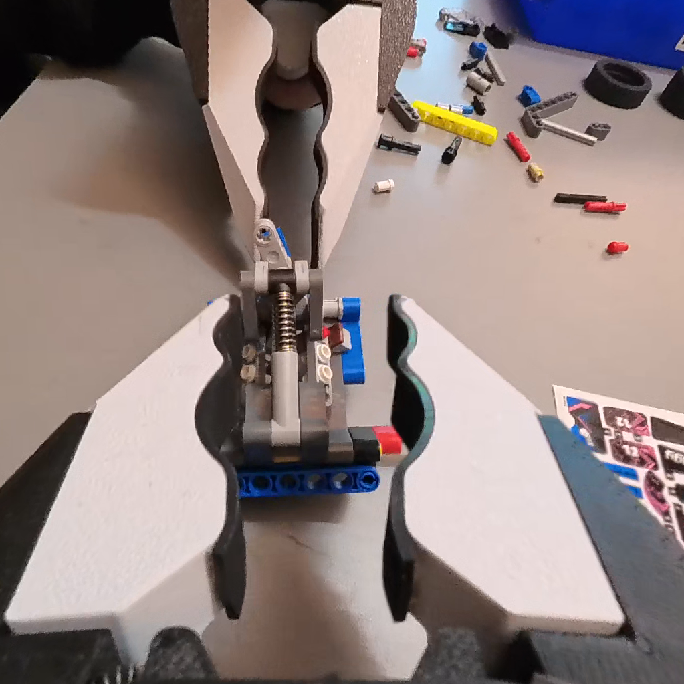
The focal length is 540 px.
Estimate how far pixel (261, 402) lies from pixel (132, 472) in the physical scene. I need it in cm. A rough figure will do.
8 centimetres

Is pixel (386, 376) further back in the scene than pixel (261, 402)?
yes

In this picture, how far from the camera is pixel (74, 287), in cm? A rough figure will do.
21 centimetres

